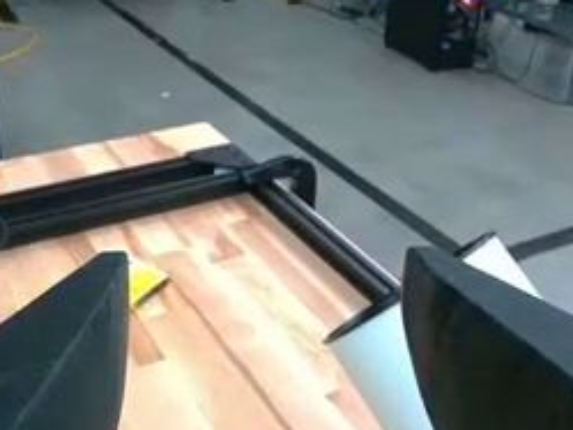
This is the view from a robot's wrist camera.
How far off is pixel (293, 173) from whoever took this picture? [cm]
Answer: around 81 centimeters
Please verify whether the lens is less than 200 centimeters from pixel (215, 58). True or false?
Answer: false
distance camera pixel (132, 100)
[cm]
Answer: around 315 centimeters
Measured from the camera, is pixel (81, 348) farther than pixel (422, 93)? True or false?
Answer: false
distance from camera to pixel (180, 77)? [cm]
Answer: around 340 centimeters
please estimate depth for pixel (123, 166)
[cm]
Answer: around 84 centimeters
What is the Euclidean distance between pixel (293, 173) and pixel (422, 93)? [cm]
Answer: around 269 centimeters
